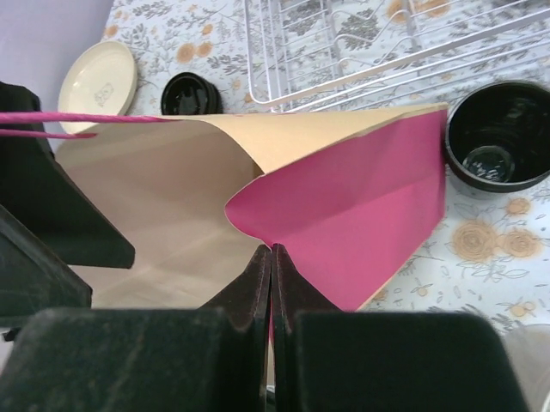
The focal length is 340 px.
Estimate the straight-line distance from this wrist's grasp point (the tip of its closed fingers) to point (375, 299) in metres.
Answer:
0.28

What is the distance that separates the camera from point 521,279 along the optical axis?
0.34 m

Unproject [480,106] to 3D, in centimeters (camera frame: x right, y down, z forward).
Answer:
(18.1, -9.1, 29.5)

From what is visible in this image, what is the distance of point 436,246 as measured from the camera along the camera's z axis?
374 mm

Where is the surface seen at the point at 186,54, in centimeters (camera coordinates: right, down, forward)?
(-15.7, -27.3, 59.0)

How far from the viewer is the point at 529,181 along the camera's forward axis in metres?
0.26

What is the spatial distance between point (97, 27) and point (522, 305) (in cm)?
89.1

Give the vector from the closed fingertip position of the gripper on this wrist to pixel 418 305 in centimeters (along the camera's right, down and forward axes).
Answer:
(16.0, 8.7, 22.1)

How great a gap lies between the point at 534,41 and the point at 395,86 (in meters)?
0.15

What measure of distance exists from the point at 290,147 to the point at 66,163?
16.6cm

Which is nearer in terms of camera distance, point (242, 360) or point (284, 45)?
point (242, 360)

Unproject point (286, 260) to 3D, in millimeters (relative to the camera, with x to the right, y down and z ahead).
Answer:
(4, 18, 123)

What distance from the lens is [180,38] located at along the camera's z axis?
1.983 ft

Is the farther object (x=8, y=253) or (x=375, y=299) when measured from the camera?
(x=375, y=299)

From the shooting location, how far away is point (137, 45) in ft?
2.13

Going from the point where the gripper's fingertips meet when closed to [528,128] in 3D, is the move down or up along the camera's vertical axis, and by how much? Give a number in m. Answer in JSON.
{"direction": "up", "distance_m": 0.091}

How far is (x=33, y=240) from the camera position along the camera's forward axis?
107 millimetres

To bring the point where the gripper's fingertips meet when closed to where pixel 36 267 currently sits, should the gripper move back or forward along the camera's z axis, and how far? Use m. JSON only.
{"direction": "back", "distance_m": 0.043}

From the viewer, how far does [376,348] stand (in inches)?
1.24

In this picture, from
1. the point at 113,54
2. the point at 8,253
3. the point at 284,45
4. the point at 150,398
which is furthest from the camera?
the point at 113,54

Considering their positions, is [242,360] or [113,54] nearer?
[242,360]

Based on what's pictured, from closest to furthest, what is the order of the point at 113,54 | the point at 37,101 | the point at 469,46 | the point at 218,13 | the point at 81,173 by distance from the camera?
the point at 37,101
the point at 81,173
the point at 469,46
the point at 218,13
the point at 113,54

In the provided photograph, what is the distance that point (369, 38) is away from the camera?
0.46 meters

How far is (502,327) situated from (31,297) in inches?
15.53

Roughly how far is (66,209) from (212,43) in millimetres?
471

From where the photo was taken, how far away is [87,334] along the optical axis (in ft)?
0.11
